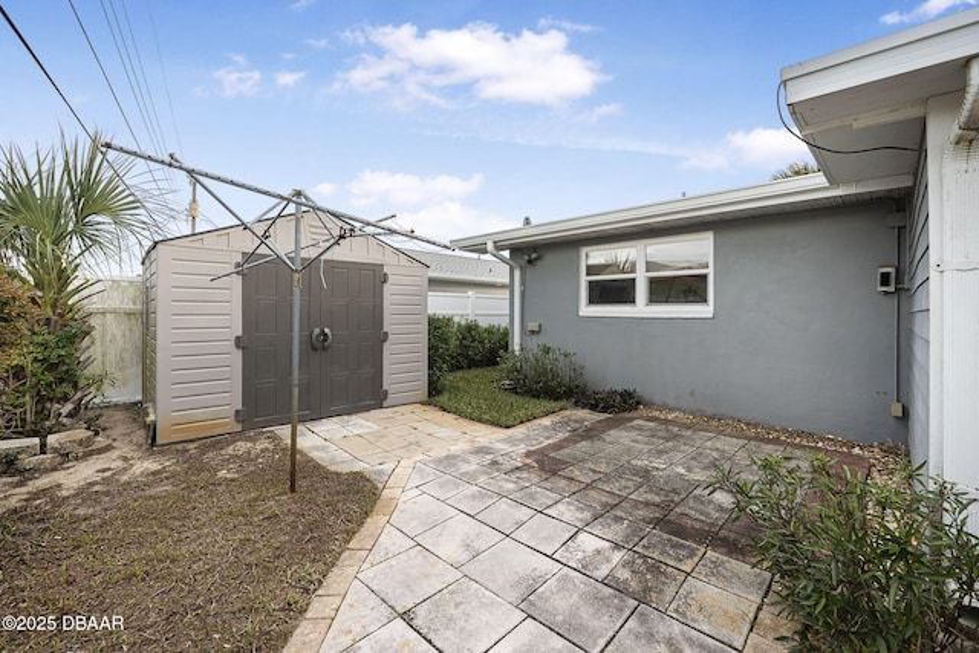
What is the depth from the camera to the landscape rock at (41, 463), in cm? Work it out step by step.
Edges: (21, 465), (61, 460)
Real span across the line of sight ~ 33.7 cm
Apparent span = sqrt((61 - 21)**2 + (465 - 460)**2) = 40 px
Focal length ~ 410 px
Depth = focal length * real span / apparent span = 410 * 33.7 / 40 = 345.4 cm
